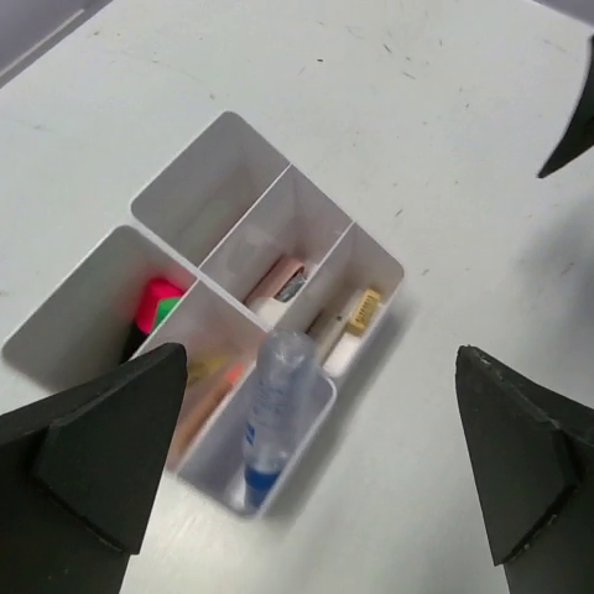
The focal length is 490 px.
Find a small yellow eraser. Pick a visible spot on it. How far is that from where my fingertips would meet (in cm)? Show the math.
Where the fingertips would meet: pixel (318, 356), depth ~ 14.9 cm
Small yellow eraser: pixel (371, 297), depth ~ 37.1 cm
Forward = object depth - fingertip depth = 37.1 - 14.9 = 22.2 cm
Right of the fingertips ~ 3.3 cm
Down from the fingertips ~ -2.0 cm
Distance = sqrt(forward**2 + right**2 + down**2) = sqrt(22.2**2 + 3.3**2 + (-2.0)**2) = 22.5 cm
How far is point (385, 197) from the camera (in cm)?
44.0
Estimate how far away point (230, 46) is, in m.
0.508
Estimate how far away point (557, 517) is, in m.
0.081
